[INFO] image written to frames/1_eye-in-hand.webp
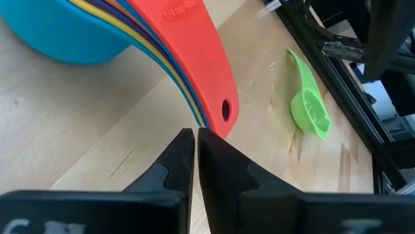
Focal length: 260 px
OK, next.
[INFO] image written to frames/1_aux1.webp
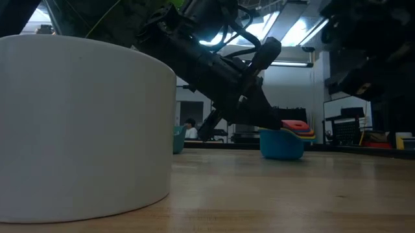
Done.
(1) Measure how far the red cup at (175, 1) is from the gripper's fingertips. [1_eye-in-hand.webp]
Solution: Roughly 2.3 inches.
